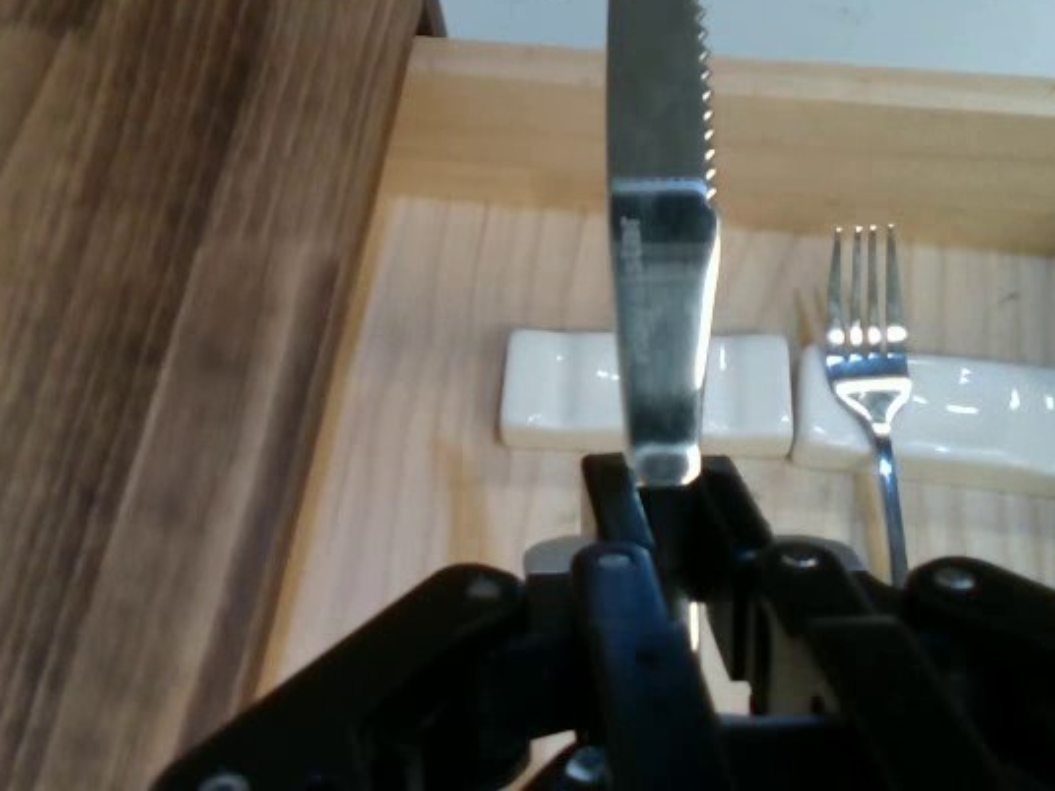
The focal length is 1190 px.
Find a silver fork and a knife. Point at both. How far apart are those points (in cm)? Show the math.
Silver fork: at (865, 357), depth ~ 42.1 cm
Knife: at (664, 219), depth ~ 15.9 cm
Difference in the image plane ~ 12.1 cm
Depth difference = 42.1 - 15.9 = 26.2 cm
Distance = sqrt(difference in the image plane**2 + depth difference**2) = sqrt(12.1**2 + 26.2**2) = 28.9 cm
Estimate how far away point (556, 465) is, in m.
0.449
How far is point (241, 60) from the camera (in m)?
0.412
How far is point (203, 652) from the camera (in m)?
0.331
